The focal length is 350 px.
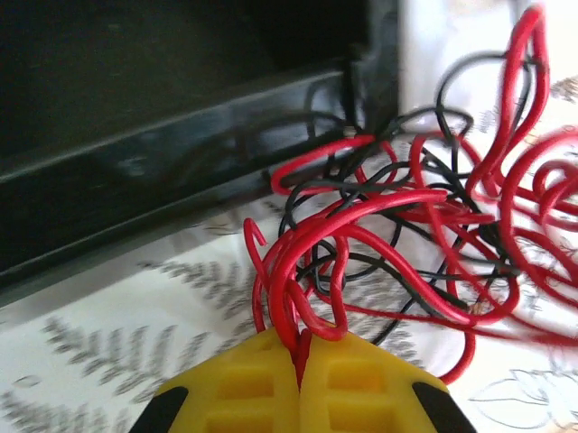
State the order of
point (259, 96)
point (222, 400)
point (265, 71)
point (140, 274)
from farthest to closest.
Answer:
point (265, 71) > point (140, 274) > point (259, 96) > point (222, 400)

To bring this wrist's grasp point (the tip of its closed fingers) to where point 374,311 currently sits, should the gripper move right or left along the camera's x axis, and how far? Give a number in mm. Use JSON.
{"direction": "right", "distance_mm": 24}

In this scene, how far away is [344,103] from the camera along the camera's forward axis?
0.307 feet

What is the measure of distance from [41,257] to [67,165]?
0.026m

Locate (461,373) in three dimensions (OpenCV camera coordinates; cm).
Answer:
(5.2, 4.8, 10.7)

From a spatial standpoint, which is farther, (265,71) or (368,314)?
(265,71)

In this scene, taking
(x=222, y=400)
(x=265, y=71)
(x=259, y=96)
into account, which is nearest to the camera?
(x=222, y=400)

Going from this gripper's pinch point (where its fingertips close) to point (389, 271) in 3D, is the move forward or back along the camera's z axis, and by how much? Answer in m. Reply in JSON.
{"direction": "forward", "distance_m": 0.017}

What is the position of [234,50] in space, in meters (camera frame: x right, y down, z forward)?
(-0.022, -0.063, 0.131)

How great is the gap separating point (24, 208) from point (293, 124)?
0.211 feet

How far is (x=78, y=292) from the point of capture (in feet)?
0.332

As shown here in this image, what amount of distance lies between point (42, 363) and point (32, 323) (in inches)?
0.45

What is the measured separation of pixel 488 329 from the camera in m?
0.113

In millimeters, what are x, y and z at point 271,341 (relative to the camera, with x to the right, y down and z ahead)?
(-5, 29, 82)

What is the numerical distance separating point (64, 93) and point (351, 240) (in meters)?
0.109

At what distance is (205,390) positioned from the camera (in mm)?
63

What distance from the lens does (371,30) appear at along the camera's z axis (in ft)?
0.277

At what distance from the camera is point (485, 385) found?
0.357ft

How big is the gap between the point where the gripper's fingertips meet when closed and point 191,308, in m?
0.034

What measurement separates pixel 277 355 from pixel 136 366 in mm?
48

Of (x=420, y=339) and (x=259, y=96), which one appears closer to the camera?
(x=259, y=96)

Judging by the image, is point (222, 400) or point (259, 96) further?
point (259, 96)

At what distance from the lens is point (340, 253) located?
0.301ft

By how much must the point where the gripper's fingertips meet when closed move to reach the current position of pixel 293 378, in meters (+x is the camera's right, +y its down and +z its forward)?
(-0.002, -0.004, -0.028)

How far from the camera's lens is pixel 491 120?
0.143 metres

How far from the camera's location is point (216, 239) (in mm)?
112

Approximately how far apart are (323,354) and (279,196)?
0.058 m
